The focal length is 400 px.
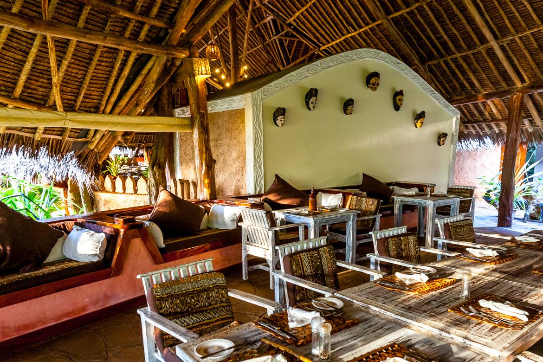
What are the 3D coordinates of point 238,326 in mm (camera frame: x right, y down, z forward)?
(-150, 682, 1814)

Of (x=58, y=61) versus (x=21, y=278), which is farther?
(x=58, y=61)

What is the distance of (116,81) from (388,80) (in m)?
4.57

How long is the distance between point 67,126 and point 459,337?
5.79 m

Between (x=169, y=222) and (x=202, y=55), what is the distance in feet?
18.0

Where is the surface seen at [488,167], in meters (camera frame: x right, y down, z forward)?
(6.80, -0.39, 12.19)

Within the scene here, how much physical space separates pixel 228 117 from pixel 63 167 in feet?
9.77

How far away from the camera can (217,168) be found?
22.4 ft

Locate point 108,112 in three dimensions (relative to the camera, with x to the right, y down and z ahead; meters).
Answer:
(-2.53, -1.02, 6.74)

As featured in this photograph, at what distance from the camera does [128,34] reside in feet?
19.8

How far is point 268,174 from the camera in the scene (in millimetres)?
6126

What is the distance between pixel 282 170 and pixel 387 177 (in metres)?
2.54

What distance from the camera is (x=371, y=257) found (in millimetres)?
2924

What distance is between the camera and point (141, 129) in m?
6.30

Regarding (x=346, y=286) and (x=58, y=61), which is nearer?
(x=346, y=286)

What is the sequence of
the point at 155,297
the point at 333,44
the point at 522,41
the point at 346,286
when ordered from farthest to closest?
the point at 333,44
the point at 522,41
the point at 346,286
the point at 155,297

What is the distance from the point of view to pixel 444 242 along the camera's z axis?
11.9 feet

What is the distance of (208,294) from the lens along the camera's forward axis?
2.28 metres

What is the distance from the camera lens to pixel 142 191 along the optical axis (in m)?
8.09

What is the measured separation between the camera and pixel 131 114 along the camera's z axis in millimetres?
6979

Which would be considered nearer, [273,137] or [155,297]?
[155,297]

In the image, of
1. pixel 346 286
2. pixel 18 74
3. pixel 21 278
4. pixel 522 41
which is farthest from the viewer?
pixel 522 41

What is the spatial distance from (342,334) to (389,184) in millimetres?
6308
